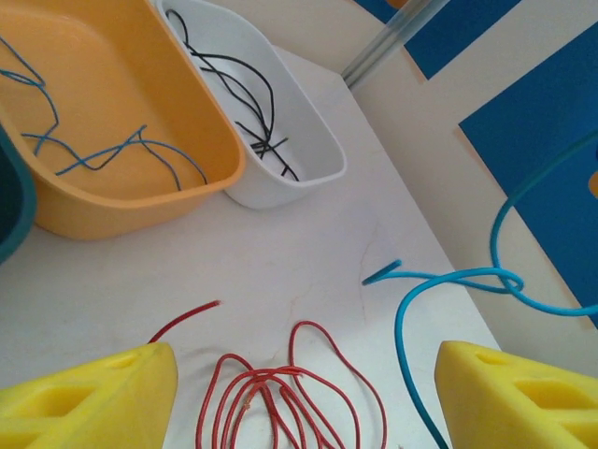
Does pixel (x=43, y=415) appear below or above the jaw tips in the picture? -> below
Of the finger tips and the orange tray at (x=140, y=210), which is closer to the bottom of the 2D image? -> the finger tips
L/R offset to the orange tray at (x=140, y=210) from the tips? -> left 3.9in
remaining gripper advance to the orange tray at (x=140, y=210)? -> about 5.2in
